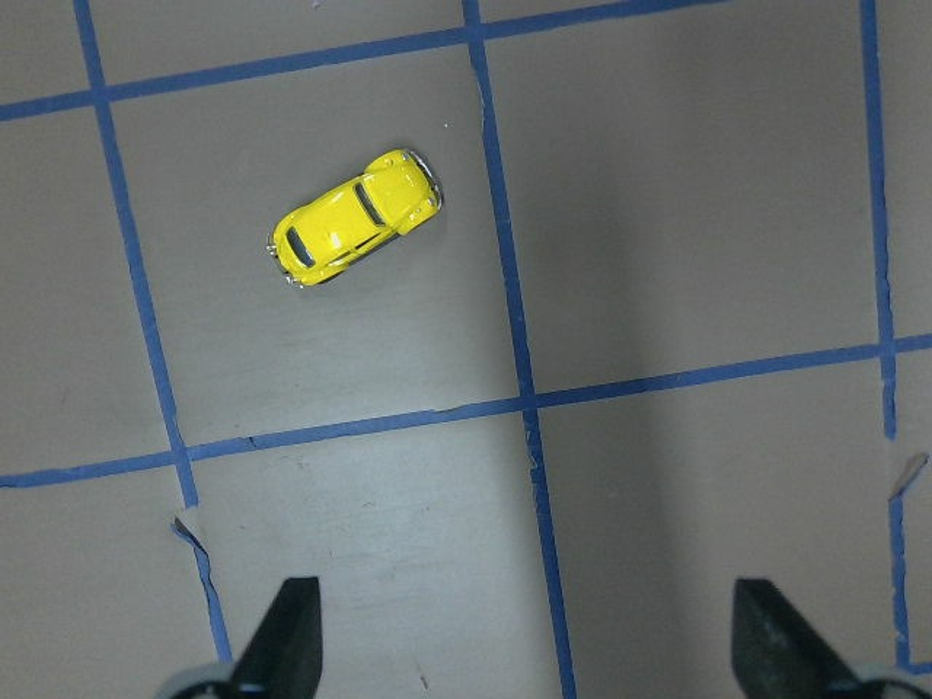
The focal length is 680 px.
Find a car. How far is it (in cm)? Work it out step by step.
Location: (396, 195)
Edges: (278, 266), (430, 172)
Apparent size = sqrt((430 - 278)^2 + (266 - 172)^2) = 179 px
Physical size: about 11.2 cm
Depth = focal length * physical size / apparent size = 680 * 11.2 / 179 = 42.5 cm
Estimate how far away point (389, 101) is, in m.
0.428
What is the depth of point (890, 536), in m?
0.471
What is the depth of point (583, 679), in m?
0.488
